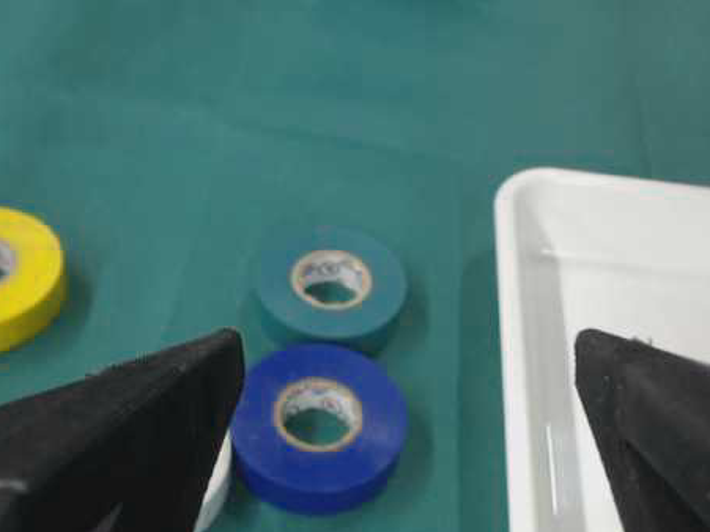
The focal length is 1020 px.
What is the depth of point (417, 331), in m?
0.475
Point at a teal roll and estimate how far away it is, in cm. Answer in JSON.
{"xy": [331, 285], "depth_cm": 48.4}
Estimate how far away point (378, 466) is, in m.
0.400
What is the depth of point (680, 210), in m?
0.507
